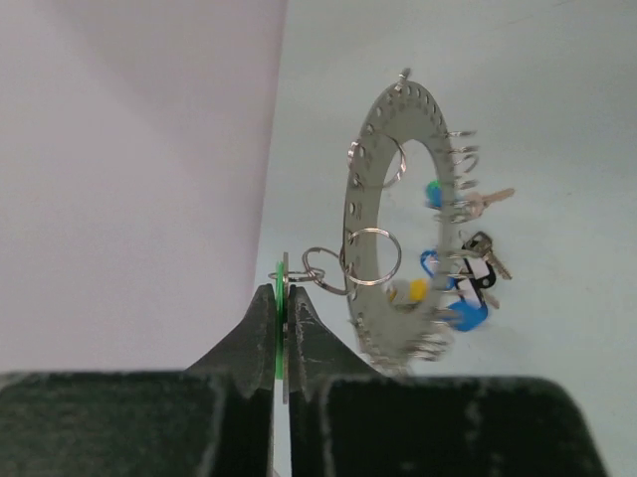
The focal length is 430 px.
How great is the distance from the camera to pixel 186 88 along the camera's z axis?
61.3 centimetres

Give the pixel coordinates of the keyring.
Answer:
(412, 109)

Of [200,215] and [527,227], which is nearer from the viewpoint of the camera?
[527,227]

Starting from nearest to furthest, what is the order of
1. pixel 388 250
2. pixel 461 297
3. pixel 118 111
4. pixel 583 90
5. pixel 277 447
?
pixel 277 447
pixel 583 90
pixel 461 297
pixel 388 250
pixel 118 111

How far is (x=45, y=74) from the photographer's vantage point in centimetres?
50.3

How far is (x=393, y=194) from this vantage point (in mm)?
506

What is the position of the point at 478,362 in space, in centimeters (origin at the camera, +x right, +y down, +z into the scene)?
(15.4, 12.0, 42.4)

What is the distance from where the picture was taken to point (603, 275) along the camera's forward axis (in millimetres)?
342

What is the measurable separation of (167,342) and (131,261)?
0.155 m

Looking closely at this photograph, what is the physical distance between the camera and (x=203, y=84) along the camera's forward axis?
2.055ft

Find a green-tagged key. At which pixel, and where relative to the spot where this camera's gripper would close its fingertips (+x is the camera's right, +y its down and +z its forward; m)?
[281,310], offset (0.002, 0.000, -0.033)

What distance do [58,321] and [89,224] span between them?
146 mm

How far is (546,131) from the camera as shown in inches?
14.71

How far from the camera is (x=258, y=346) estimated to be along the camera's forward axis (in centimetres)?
8.9

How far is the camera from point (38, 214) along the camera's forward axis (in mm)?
533

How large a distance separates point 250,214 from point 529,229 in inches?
17.95

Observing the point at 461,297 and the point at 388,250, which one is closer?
the point at 461,297

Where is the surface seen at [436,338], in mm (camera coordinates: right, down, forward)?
(123, 105, 459)

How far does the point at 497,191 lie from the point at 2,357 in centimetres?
64.0
